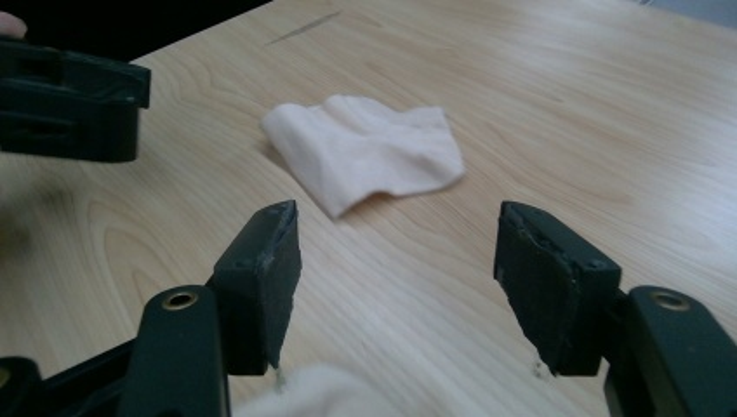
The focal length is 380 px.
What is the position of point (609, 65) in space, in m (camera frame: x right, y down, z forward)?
(0.192, -0.114, 0.299)

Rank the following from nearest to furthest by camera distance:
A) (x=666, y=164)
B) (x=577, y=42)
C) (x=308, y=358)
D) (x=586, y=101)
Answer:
1. (x=308, y=358)
2. (x=666, y=164)
3. (x=586, y=101)
4. (x=577, y=42)

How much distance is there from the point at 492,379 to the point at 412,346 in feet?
0.12

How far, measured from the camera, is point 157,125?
27.5 cm

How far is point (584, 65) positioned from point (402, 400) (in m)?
0.29

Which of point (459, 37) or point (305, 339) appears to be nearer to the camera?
point (305, 339)

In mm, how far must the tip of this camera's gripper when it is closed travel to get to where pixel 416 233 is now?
96

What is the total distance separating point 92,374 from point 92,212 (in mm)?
203

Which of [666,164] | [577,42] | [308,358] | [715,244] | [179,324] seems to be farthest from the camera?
[577,42]

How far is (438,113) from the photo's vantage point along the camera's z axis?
0.836 feet

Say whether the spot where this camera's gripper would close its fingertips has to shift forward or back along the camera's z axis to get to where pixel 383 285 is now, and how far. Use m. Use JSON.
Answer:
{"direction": "forward", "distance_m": 0.076}

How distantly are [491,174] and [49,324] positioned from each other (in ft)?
0.81

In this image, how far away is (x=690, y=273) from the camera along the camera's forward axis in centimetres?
18.5

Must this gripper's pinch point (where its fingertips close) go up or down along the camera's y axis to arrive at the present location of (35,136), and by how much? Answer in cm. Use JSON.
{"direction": "up", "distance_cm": 3.1}

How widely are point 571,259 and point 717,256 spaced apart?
18.4 centimetres

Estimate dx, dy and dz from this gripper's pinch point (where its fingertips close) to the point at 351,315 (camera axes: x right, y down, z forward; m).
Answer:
(-0.016, 0.044, 0.067)

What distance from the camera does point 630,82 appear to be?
0.929 ft

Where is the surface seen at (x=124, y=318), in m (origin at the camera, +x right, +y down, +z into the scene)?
(-0.119, 0.054, 0.183)

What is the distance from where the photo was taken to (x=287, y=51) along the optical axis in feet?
1.09

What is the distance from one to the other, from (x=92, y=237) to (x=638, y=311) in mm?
253

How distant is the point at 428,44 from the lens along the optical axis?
0.33m

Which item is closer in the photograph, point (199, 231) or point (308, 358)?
point (308, 358)

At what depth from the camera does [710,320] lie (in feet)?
0.20

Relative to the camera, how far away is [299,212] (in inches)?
8.63

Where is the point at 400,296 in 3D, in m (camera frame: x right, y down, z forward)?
(0.016, 0.043, 0.185)

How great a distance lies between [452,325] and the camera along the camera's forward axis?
17.4cm
